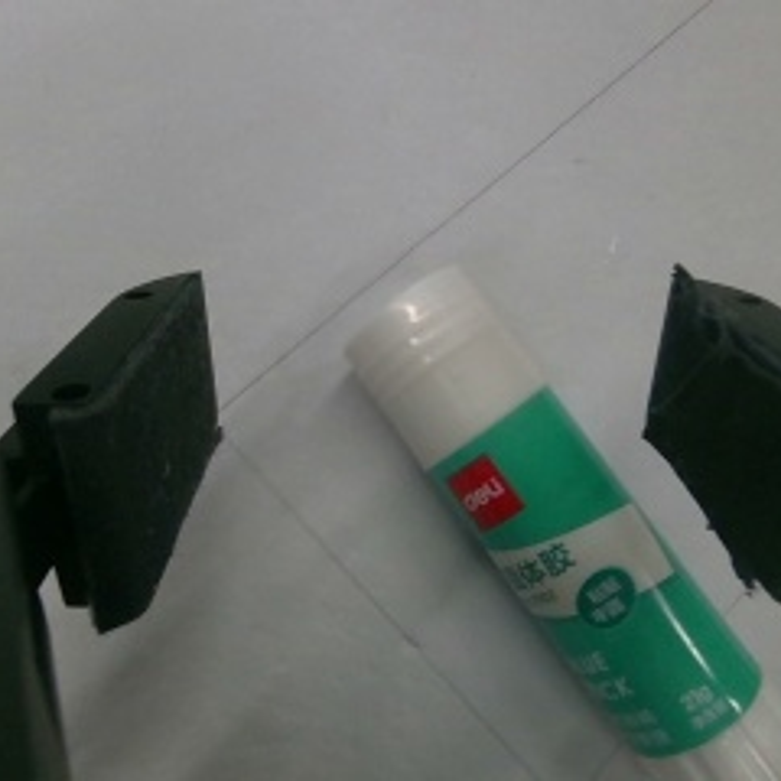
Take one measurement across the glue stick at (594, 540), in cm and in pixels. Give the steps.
Actual size: about 2.4 cm
Edges: (517, 598), (637, 509)
Apparent size = sqrt((637 - 517)^2 + (598 - 509)^2) = 149 px
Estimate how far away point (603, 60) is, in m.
0.157
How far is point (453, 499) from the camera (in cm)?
11.5
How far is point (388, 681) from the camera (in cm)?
12.1
